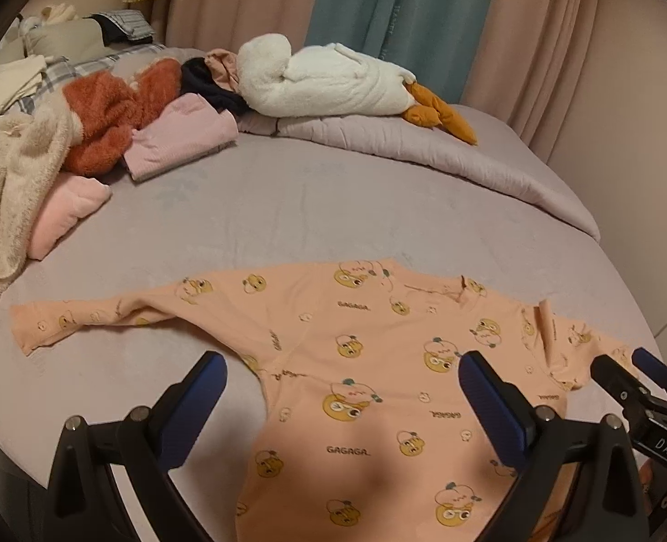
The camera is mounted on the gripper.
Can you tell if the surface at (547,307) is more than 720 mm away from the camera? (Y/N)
N
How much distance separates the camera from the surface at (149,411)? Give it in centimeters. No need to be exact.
~7 cm
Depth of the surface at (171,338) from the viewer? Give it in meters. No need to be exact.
~0.23 m
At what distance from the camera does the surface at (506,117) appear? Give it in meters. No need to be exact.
~1.13 m
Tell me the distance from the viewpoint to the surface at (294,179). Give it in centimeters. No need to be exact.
~48 cm
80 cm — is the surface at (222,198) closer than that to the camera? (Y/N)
Y
